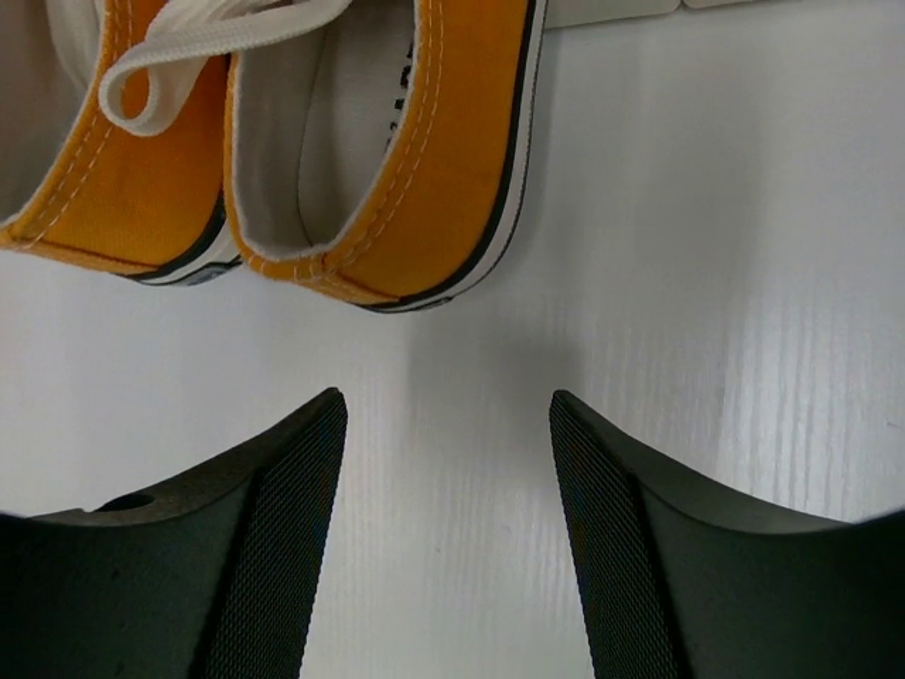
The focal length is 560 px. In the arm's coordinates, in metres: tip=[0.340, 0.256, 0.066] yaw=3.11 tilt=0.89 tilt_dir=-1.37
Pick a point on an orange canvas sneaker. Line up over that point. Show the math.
Orange canvas sneaker: at (111, 187)
Going straight down, the gripper lands at: (486, 386)
Gap right in the image: about -0.067 m
Gap up in the image: about 0.052 m
Image right, in the arm's axes = (cos(yaw), sin(yaw)) = (cos(3.11), sin(3.11)) = (-1.000, 0.032)
Image up, in the arm's axes = (-sin(yaw), cos(yaw)) = (-0.032, -1.000)
Move = gap right * image right + gap up * image up = -0.067 * (-1.000, 0.032) + 0.052 * (-0.032, -1.000) = (0.065, -0.054) m
Goal = tip + move = (0.340, 0.256) + (0.065, -0.054) = (0.405, 0.202) m
Distance to move = sqrt(0.065^2 + (-0.054)^2) = 0.085 m
Lined up already (within 0.02 m)? 0.085 >= 0.02, so no
